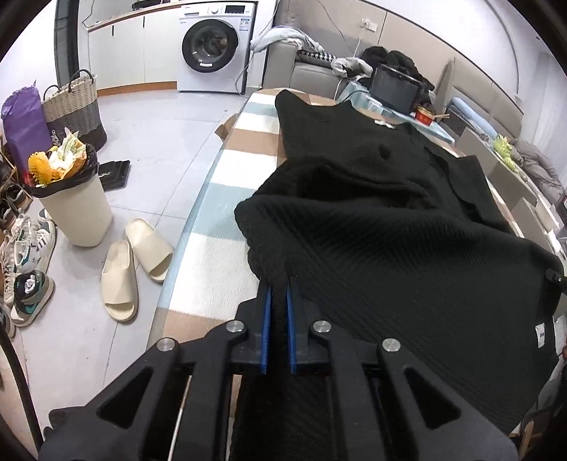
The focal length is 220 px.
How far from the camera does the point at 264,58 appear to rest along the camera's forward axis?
5.571 ft

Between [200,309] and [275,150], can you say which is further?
[275,150]

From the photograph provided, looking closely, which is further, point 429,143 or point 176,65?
point 176,65

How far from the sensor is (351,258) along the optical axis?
18.9 cm

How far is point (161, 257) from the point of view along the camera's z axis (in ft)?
2.364

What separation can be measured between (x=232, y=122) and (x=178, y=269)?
21.43 inches

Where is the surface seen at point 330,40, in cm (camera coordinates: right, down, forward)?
(57.5, -223.9, 190.5)

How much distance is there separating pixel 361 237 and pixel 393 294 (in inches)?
2.39

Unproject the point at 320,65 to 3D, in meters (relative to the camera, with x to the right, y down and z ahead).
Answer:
(0.351, -1.498, 1.637)

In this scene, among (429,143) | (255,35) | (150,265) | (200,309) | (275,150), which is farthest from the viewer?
(255,35)

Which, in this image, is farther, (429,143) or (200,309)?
(429,143)

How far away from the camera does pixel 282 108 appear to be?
1.260 ft

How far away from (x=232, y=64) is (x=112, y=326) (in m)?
2.304

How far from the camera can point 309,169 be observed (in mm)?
218

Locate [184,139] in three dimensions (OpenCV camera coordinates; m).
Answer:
(-0.674, -0.623, 1.347)

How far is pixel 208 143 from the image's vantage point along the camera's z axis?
134.9 cm

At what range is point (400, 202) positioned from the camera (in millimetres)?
262

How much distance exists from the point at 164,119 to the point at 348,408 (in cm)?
201.2

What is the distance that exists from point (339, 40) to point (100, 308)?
3170 mm

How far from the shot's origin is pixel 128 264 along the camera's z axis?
0.682 m

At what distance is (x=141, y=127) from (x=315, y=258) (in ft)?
6.181

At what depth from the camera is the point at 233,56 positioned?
1603 millimetres

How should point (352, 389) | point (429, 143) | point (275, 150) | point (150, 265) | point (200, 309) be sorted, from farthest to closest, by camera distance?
point (150, 265) > point (429, 143) > point (275, 150) > point (200, 309) > point (352, 389)
